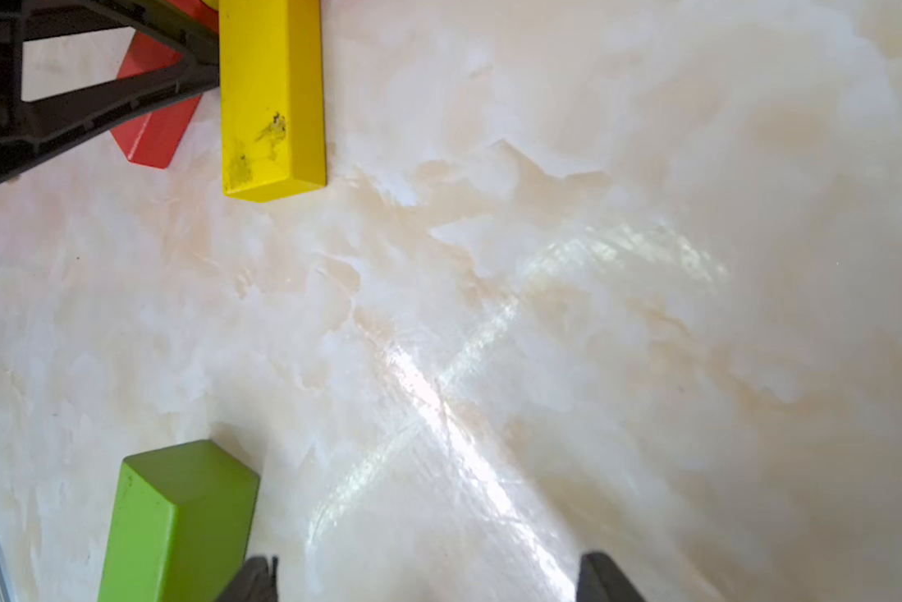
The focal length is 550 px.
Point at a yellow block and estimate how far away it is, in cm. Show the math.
Pixel: (271, 29)
Endpoints: (221, 82), (322, 80)
Size in pixels = sqrt((322 - 221)**2 + (82 - 80)**2) = 101 px
Real size ~ 3.2 cm
Depth = focal length * real size / size in pixels = 550 * 3.2 / 101 = 17.4 cm
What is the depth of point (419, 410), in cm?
14.4
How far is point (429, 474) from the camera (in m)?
0.142
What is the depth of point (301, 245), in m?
0.170
